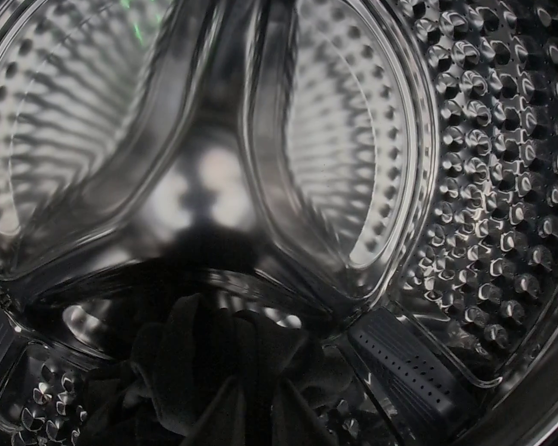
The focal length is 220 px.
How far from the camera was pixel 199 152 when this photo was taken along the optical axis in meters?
0.14

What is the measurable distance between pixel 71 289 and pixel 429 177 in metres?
0.40

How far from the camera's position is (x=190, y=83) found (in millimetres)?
127

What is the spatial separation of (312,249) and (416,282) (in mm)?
147

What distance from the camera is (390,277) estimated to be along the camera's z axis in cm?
28.3

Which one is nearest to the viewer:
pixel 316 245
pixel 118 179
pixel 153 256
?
pixel 118 179

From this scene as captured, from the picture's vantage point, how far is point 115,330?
0.19 meters

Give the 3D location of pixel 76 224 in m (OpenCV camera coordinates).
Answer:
(-0.154, -0.004, 0.133)

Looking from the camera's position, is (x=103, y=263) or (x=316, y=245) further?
(x=316, y=245)

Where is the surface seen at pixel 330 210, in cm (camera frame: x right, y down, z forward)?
(4.9, -1.2, 21.7)

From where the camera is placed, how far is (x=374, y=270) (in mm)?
285

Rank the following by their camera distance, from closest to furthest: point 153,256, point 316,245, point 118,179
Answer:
point 118,179, point 153,256, point 316,245

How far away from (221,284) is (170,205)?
0.287ft

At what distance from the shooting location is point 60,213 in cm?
12.9

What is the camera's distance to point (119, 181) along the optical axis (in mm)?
131

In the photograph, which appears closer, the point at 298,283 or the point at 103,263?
the point at 103,263

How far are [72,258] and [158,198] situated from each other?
100mm

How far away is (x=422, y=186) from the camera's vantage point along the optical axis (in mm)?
247

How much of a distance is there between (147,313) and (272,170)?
7.21 inches

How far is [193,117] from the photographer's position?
0.433 feet

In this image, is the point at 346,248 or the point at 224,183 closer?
the point at 224,183

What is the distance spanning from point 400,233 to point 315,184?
0.15 m

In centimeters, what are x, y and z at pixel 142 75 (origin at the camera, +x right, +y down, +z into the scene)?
(-8.5, -10.2, 12.0)
